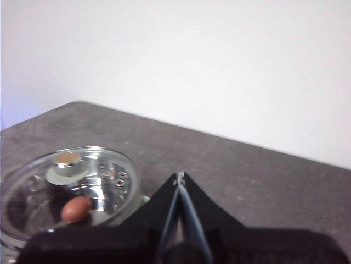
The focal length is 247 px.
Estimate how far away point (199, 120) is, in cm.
89.4
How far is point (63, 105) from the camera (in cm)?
106.7
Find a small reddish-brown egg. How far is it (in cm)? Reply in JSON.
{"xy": [75, 209], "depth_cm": 45.5}
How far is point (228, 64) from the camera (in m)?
0.76
